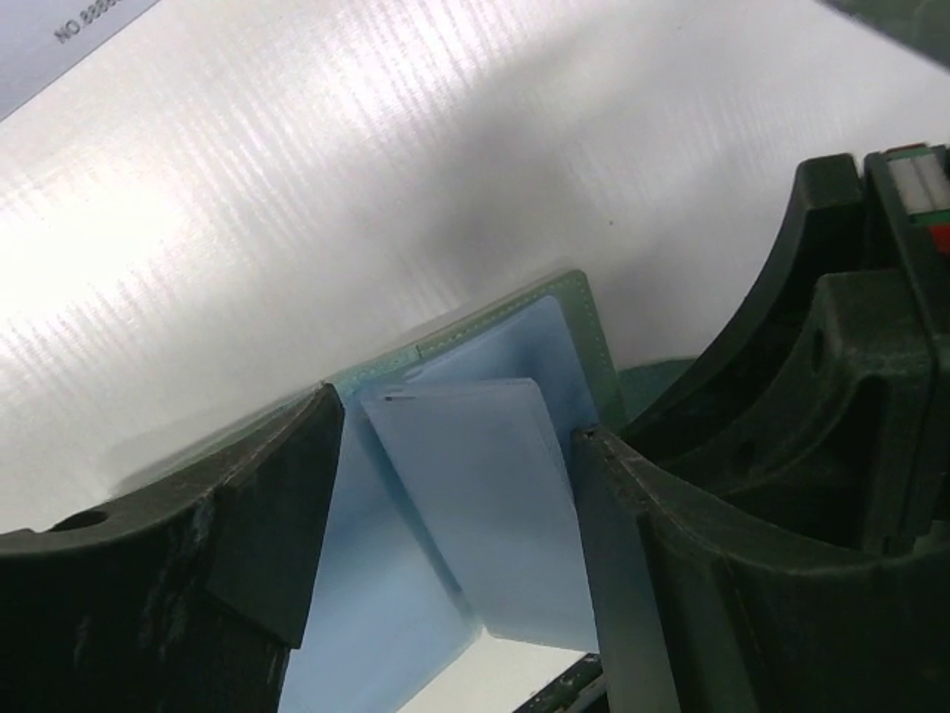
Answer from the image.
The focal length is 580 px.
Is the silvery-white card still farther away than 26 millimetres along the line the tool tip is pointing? Yes
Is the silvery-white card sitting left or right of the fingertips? It's left for the silvery-white card.
